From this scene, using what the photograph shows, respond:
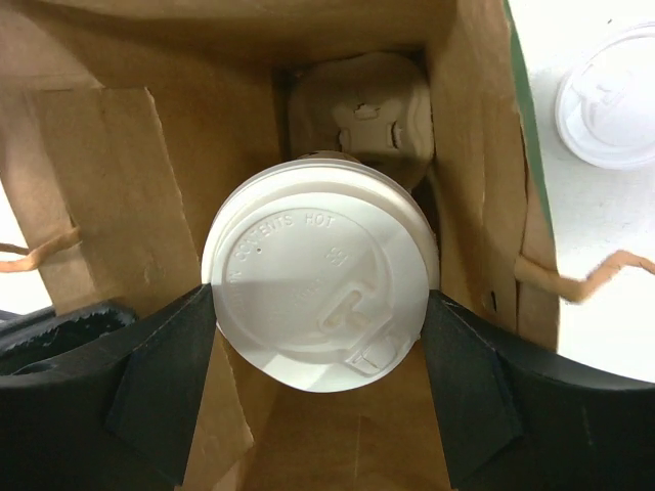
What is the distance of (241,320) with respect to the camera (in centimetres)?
14.7

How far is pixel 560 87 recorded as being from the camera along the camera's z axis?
0.291m

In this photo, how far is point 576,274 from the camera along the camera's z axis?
33.1 centimetres

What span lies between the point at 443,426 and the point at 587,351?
0.306m

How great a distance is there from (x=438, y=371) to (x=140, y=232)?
10.4 centimetres

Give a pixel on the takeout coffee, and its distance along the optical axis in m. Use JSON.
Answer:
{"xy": [319, 270], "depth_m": 0.139}

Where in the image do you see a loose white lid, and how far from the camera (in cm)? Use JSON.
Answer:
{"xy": [614, 96], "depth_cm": 27.5}

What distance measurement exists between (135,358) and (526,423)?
77 millimetres

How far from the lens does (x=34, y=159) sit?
10.7 centimetres

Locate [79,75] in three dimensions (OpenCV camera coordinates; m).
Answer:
(-0.070, -0.048, 0.114)

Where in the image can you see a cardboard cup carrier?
(359, 106)

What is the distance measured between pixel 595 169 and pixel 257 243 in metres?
0.288

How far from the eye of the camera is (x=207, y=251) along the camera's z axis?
14.1 centimetres

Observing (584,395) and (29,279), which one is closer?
(584,395)

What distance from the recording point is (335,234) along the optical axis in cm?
13.4

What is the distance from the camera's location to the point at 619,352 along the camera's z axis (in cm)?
34.1

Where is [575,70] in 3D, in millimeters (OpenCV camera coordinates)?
(177, -123, 281)

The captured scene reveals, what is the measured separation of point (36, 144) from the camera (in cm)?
10.7

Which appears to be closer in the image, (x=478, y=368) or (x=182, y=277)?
(x=478, y=368)

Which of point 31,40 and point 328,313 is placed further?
point 328,313
